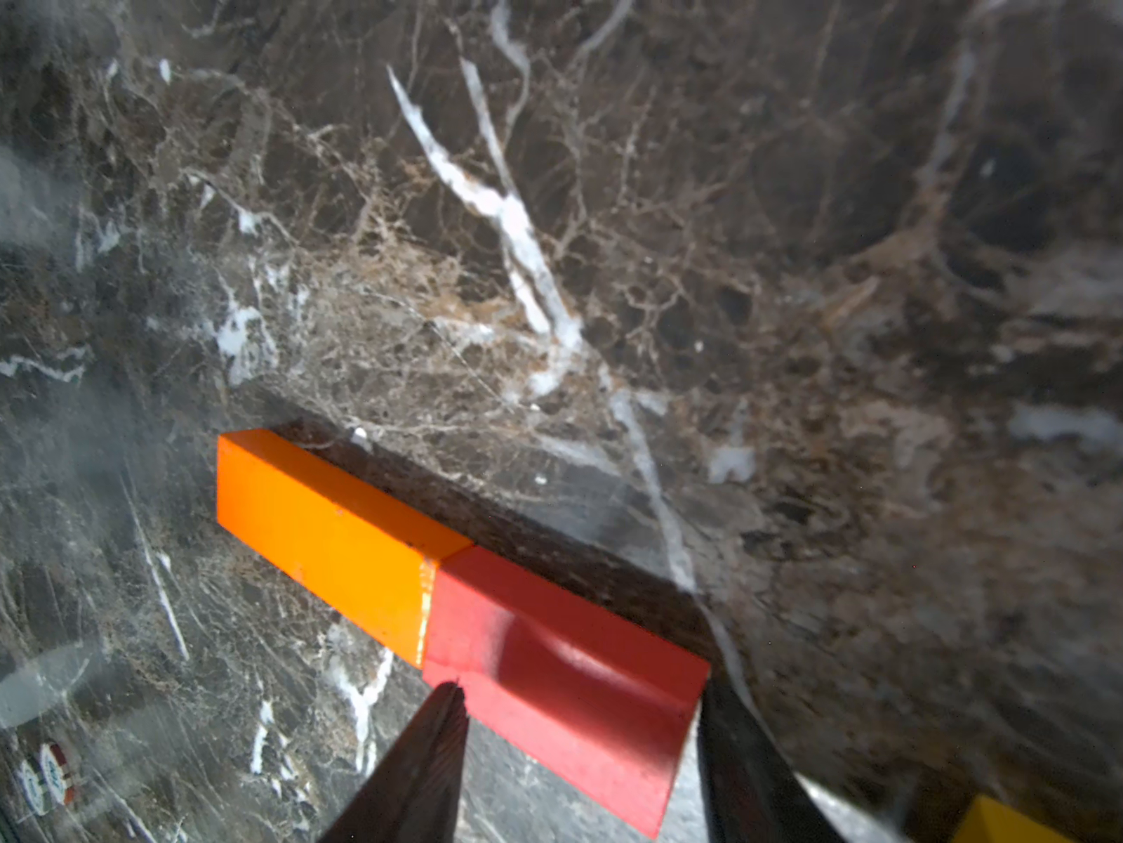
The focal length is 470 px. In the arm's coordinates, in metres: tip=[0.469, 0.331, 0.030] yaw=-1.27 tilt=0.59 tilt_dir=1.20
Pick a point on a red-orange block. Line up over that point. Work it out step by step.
Red-orange block: pixel (573, 683)
Where the gripper would land: (576, 702)
Error right in the image ~ 0.001 m
Error up in the image ~ 0.006 m
Image right, in the arm's axes = (cos(yaw), sin(yaw)) = (cos(-1.27), sin(-1.27)) = (0.296, -0.955)
Image up, in the arm's axes = (-sin(yaw), cos(yaw)) = (0.955, 0.296)
Move = error right * image right + error up * image up = 0.001 * (0.296, -0.955) + 0.006 * (0.955, 0.296) = (0.006, 0.001) m
New position = tip + move = (0.469, 0.331) + (0.006, 0.001) = (0.475, 0.332) m
Distance to move = sqrt(0.006**2 + 0.001**2) = 0.006 m
Lined up already (within 0.02 m)? 0.006 < 0.02, so yes
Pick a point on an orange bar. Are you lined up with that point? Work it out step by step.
Orange bar: pixel (349, 539)
Where the gripper would land: (576, 702)
Error right in the image ~ -0.063 m
Error up in the image ~ 0.022 m
Image right, in the arm's axes = (cos(yaw), sin(yaw)) = (cos(-1.27), sin(-1.27)) = (0.296, -0.955)
Image up, in the arm's axes = (-sin(yaw), cos(yaw)) = (0.955, 0.296)
Move = error right * image right + error up * image up = -0.063 * (0.296, -0.955) + 0.022 * (0.955, 0.296) = (0.002, 0.067) m
New position = tip + move = (0.469, 0.331) + (0.002, 0.067) = (0.471, 0.398) m
Distance to move = sqrt(0.002**2 + 0.067**2) = 0.067 m
Lined up (within 0.02 m)? 0.067 >= 0.02, so no
